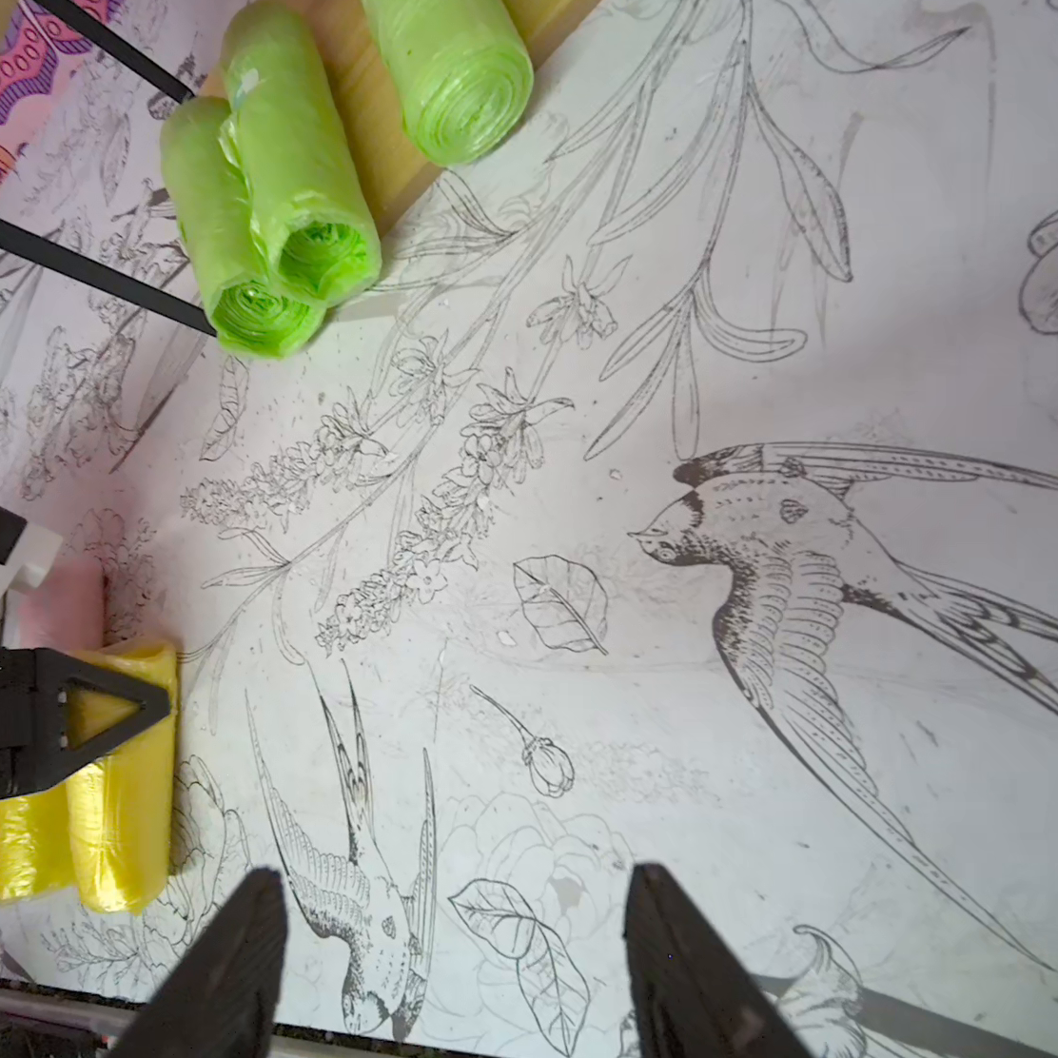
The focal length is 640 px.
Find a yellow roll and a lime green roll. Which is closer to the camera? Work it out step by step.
Yellow roll: at (117, 791), depth ≈ 37.0 cm
Lime green roll: at (282, 132), depth ≈ 29.1 cm
Compare the depths: 29.1 < 37.0
Closer: lime green roll
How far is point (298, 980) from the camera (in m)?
0.32
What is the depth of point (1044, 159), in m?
0.18
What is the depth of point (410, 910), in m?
0.28
